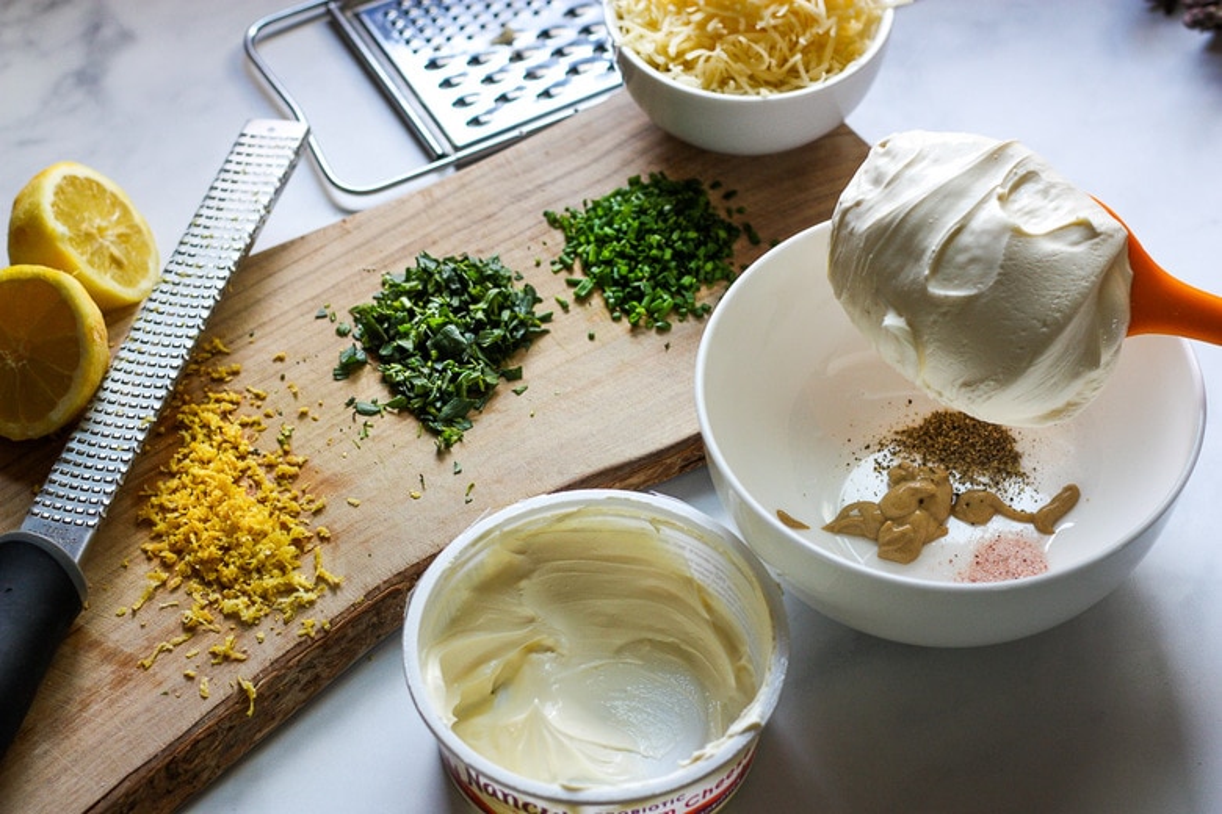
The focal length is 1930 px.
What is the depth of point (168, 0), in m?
0.844
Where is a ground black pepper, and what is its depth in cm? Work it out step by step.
Position in the image: (959, 450)
Opposite edges: (889, 435), (1022, 462)
Apparent size = √((1022 − 889)² + (462 − 435)²) = 136 px
Actual size ≈ 4.6 cm
Depth = focal length × actual size ÷ apparent size = 1930 × 4.6 ÷ 136 = 65.3 cm
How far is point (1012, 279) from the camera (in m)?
0.578
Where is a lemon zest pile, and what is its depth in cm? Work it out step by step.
Position in the image: (229, 518)
Opposite edges: (216, 340), (242, 659)
Apparent size = √((242 − 216)² + (659 − 340)²) = 320 px
Actual size ≈ 10.5 cm
Depth = focal length × actual size ÷ apparent size = 1930 × 10.5 ÷ 320 = 63.3 cm
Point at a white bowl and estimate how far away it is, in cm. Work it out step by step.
Position in the image: (856, 398)
Opposite edges: (696, 398), (1161, 525)
Apparent size = √((1161 − 696)² + (525 − 398)²) = 482 px
Actual size ≈ 15.8 cm
Depth = focal length × actual size ÷ apparent size = 1930 × 15.8 ÷ 482 = 63.3 cm
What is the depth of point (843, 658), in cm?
62.0
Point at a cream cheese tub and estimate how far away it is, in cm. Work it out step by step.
Position in the image: (596, 656)
Opposite edges: (404, 653), (787, 656)
Apparent size = √((787 − 404)² + (656 − 653)²) = 383 px
Actual size ≈ 11.8 cm
Depth = focal length × actual size ÷ apparent size = 1930 × 11.8 ÷ 383 = 59.5 cm
